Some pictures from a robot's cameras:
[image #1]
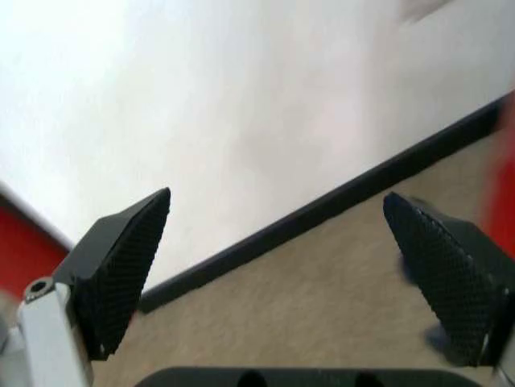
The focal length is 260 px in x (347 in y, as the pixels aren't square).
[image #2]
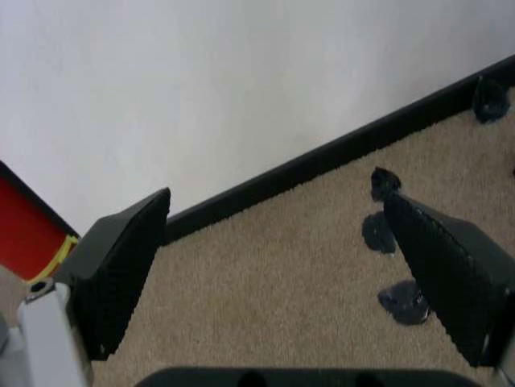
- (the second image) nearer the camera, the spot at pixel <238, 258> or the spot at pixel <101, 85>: The spot at pixel <101, 85>
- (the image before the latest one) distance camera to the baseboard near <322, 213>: 51.3 centimeters
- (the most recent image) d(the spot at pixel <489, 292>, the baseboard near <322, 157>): 43.3 centimeters
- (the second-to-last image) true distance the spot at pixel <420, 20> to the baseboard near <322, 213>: 27.7 centimeters
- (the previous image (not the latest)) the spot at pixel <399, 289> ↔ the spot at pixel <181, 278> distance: 42.3 centimeters
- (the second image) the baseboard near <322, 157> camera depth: 49.1 centimeters
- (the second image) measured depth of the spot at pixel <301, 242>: 45.6 centimeters
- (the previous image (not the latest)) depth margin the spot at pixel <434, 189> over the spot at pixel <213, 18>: 13.0 centimeters
